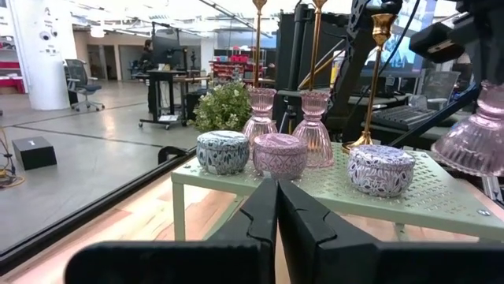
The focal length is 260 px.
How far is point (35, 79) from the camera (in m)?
3.715
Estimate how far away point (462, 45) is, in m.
0.292
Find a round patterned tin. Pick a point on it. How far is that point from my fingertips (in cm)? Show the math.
Where the fingertips would meet: at (277, 189), depth ≈ 11.0 cm
Round patterned tin: at (223, 151), depth ≈ 30.9 cm
Forward = object depth - fingertip depth = 30.9 - 11.0 = 19.9 cm
Right of the fingertips ≈ -4.8 cm
Down from the fingertips ≈ -1.1 cm
Straight-line distance = √(forward² + right² + down²) = √(19.9² + (-4.8)² + (-1.1)²) = 20.5 cm
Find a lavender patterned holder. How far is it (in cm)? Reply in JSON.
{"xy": [380, 164], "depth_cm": 27.0}
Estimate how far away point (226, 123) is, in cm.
60.8
